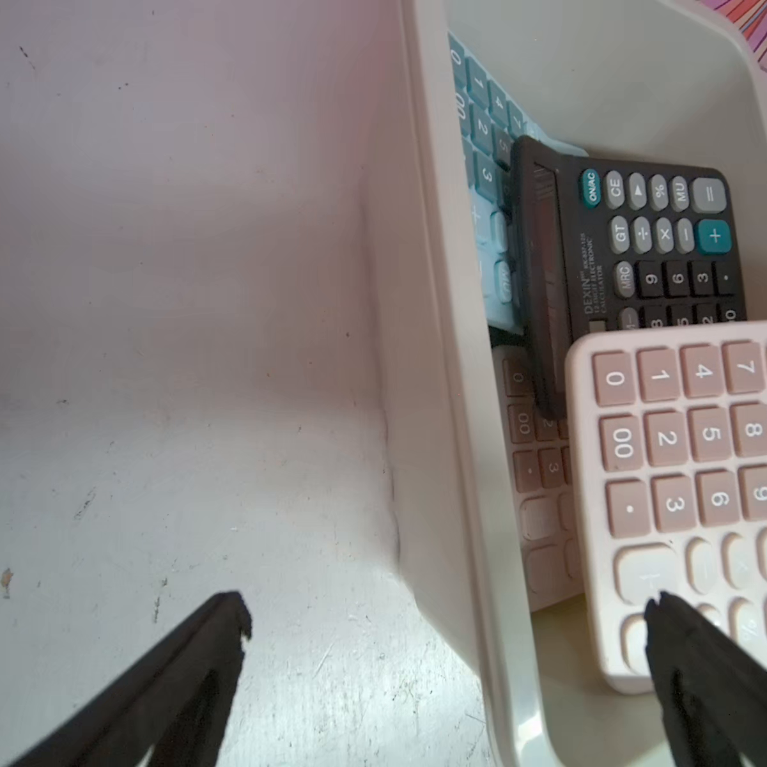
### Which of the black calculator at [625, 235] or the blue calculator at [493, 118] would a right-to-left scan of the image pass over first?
the black calculator

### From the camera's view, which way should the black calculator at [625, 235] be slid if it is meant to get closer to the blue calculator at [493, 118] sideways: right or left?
left

